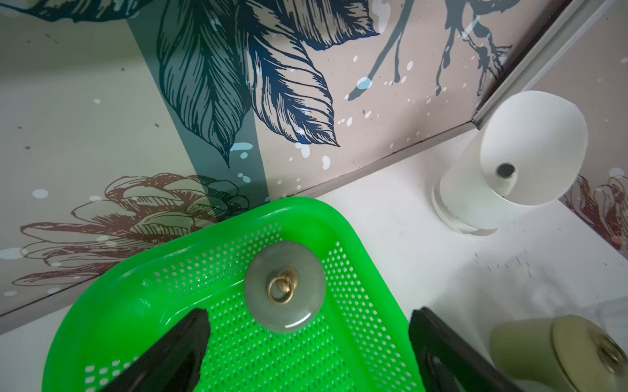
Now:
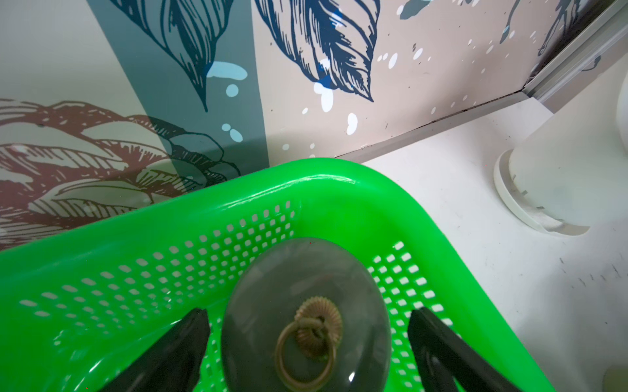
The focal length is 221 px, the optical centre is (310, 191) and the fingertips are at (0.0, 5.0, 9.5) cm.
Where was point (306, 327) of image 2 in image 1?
[281, 279]
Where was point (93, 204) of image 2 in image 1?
[162, 226]
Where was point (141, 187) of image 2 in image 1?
[189, 214]
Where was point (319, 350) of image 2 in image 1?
[287, 288]
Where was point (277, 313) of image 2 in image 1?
[269, 274]
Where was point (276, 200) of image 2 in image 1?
[269, 221]
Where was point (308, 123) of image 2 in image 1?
[293, 166]
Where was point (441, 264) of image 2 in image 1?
[355, 252]
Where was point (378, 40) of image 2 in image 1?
[336, 113]
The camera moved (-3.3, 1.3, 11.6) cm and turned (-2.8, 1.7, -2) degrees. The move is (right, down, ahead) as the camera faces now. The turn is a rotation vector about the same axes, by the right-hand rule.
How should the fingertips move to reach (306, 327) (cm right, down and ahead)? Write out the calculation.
Match in image 1: (281, 279)
Lens distortion: small
Corrected for the turn = (281, 279) rotated by (2.8, -1.7, 2) degrees = (272, 266)
Disparity in y = 266 - 327 = -61 px
Pixels from centre = 266 - 191 = 75 px
Depth = (focal length × move down - pixels from centre × move ahead) / disparity = (221 × 1.3 - 75 × 11.6) / (-61) = (287.3 - 870) / (-61) = -582.7 / (-61) = 9.6 cm
Right of the camera ≈ -0.2 cm
Down from the camera ≈ 5.5 cm
Offset = (right, down, depth) - fingertips = (-0.2, 5.5, 9.6) - (0.0, 5.0, 9.5) = (-0.2, 0.5, 0.1) cm
Between the fingers? yes
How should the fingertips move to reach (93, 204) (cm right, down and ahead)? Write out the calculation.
Match in image 1: (162, 226)
Lens distortion: small
Corrected for the turn = (162, 226) rotated by (2.8, -1.7, 2) degrees = (152, 210)
Disparity in x = 152 - 93 = 59 px
Pixels from centre = 152 - 310 = -158 px
Depth = (focal length × move right - pixels from centre × move ahead) / disparity = (221 × (-3.3) - (-158) × 11.6) / 59 = (-729.3 - (-1832.8)) / 59 = 1103.5 / 59 = 18.7 cm
Right of the camera = (x - centre x) × depth / focal length = (93 - 310) × 18.7 / 221 = -18.4 cm
Down from the camera = (y - centre y) × depth / focal length = (204 - 191) × 18.7 / 221 = 1.1 cm
Offset = (right, down, depth) - fingertips = (-18.4, 1.1, 18.7) - (0.0, 5.0, 9.5) = (-18.4, -3.9, 9.2) cm
Between the fingers? no
